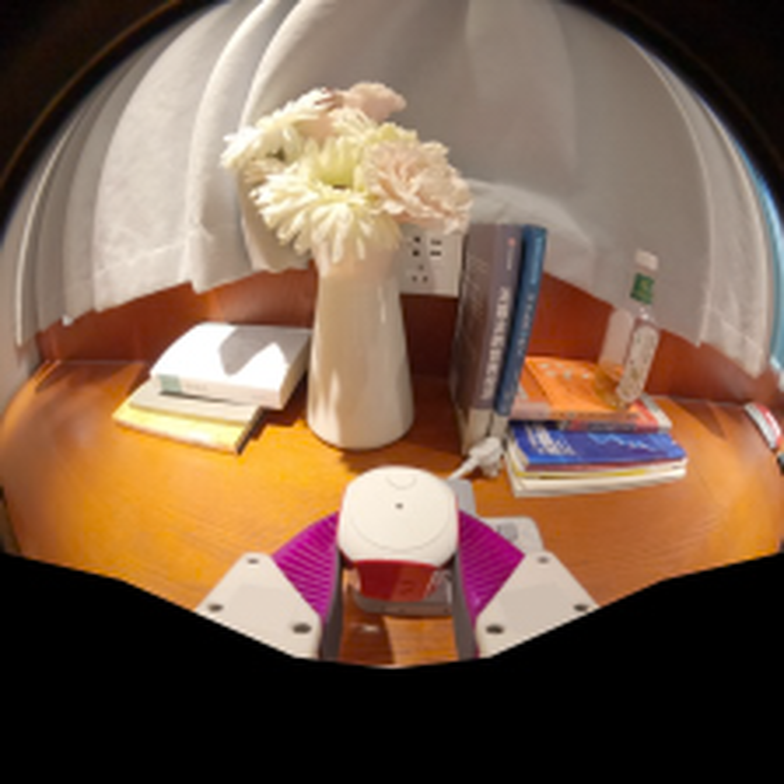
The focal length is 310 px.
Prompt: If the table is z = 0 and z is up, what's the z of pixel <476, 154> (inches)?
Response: 13.6 inches

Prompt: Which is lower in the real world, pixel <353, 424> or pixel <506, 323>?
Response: Pixel <353, 424>

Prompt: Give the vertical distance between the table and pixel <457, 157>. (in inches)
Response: 13.2 inches

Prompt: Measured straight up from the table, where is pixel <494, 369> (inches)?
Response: 4.3 inches

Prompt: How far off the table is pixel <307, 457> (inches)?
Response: 0.0 inches

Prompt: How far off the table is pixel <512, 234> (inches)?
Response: 9.1 inches

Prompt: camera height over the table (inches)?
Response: 9.1 inches

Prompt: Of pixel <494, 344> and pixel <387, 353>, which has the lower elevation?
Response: Pixel <387, 353>

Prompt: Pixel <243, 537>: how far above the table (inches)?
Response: 0.0 inches

